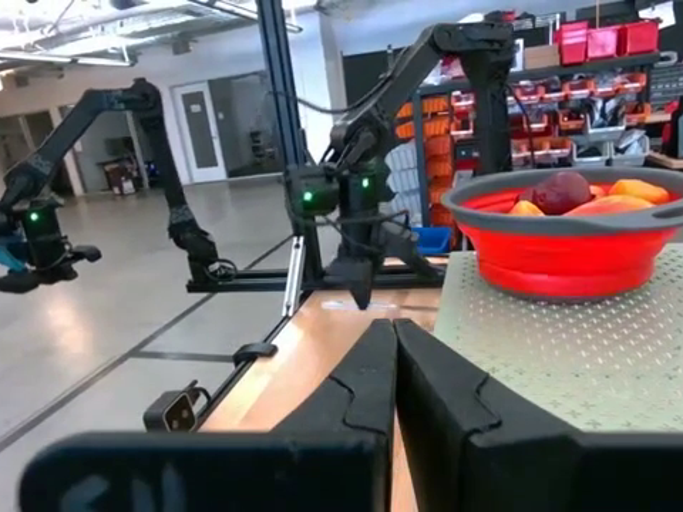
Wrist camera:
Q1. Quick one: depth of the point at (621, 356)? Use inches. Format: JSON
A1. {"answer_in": 10.9}

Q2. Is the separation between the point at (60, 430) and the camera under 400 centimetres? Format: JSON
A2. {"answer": true}

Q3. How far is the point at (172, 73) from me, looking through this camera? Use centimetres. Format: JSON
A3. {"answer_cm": 537.0}

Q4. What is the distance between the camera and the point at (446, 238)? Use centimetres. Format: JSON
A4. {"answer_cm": 264.4}

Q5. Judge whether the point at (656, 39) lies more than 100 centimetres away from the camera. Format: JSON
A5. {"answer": true}

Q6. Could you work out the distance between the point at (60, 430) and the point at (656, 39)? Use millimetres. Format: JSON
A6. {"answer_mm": 3148}

